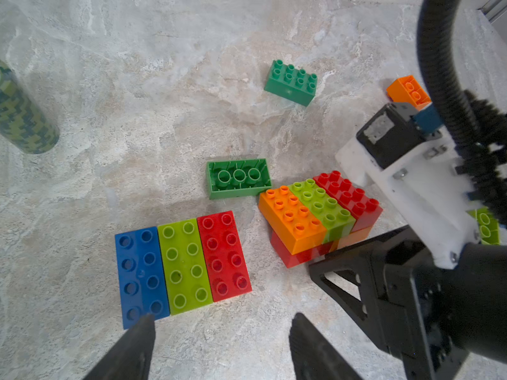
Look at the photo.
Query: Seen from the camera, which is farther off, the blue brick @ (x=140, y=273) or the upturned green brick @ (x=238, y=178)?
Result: The upturned green brick
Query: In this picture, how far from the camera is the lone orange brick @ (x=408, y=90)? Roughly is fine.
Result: 30 centimeters
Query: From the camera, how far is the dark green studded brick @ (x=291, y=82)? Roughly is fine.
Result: 27 centimeters
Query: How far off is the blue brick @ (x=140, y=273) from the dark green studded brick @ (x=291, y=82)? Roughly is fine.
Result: 26 centimeters
